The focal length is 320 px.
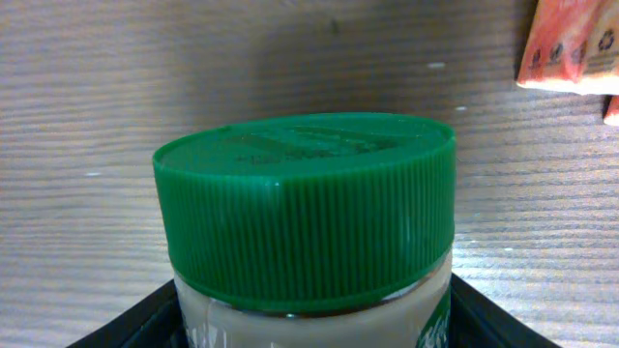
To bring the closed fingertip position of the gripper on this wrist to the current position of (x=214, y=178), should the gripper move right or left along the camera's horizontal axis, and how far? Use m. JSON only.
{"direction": "left", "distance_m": 0.017}

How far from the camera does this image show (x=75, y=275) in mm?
147

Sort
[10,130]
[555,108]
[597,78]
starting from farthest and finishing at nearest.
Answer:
[10,130] → [555,108] → [597,78]

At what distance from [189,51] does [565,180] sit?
0.478 feet

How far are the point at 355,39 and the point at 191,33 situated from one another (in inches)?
2.38

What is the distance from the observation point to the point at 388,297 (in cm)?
6.4

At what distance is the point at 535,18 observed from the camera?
99 millimetres

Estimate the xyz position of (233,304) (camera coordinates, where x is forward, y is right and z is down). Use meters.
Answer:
(0.063, -0.016, 0.026)

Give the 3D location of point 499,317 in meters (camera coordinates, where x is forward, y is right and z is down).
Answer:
(0.063, 0.038, 0.029)

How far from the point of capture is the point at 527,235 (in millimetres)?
118

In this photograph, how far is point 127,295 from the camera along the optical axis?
0.15 m

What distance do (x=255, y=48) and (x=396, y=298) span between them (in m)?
0.10

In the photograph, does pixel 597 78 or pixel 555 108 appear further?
pixel 555 108

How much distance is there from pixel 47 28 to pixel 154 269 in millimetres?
107

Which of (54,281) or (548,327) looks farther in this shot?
(54,281)

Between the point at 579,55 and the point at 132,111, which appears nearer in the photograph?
the point at 579,55

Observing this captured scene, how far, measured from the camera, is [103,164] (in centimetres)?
13.2

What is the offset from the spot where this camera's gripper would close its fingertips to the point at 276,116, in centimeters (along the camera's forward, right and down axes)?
(2.4, -1.3, -5.6)

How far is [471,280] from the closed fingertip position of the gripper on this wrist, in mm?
72

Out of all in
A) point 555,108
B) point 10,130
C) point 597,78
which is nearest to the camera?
point 597,78

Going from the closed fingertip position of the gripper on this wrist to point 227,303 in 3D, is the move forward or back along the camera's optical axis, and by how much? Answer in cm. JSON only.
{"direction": "back", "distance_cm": 3.1}

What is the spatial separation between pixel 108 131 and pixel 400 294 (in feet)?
0.42

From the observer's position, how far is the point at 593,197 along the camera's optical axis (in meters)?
0.11

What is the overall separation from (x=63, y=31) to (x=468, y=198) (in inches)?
6.64

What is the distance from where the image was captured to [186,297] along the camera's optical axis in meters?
0.07

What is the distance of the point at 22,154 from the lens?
135 mm

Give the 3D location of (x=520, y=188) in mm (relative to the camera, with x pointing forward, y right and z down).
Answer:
(114, 77, 5)
